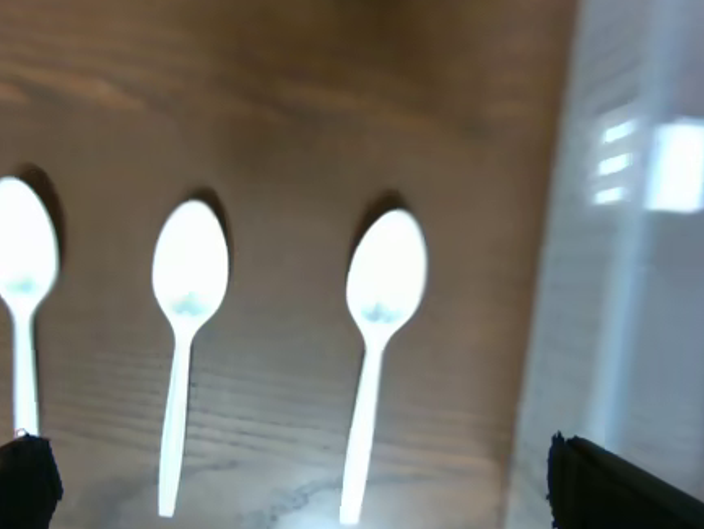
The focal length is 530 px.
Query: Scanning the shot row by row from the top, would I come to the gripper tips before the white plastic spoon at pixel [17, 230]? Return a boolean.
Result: false
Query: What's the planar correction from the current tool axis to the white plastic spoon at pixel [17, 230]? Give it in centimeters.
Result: left 13.7 cm, down 2.0 cm
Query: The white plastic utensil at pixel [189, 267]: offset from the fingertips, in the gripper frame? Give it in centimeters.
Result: left 5.2 cm, down 3.7 cm, forward 16.5 cm
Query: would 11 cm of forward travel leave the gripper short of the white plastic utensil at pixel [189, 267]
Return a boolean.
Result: true
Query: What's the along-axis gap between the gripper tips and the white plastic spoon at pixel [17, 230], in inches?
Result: ~6.7 in
